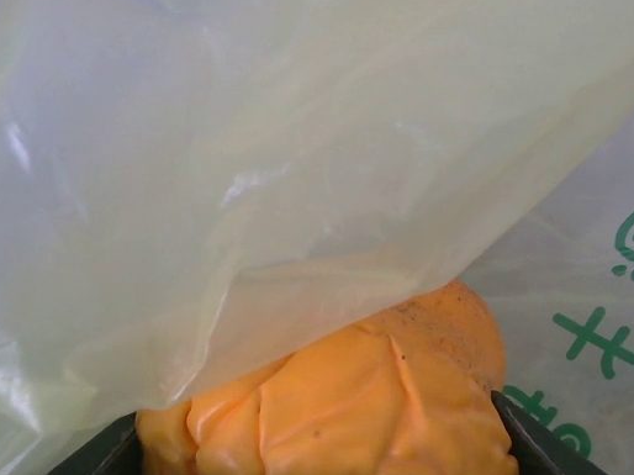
Relative to the camera, the spot at pixel 410,471 sits at a depth of 6.1cm.
The round orange fruit at 334,439 and the spot at pixel 410,471 are 1.1cm apart.
The depth at the round orange fruit at 334,439 is 6.0cm.
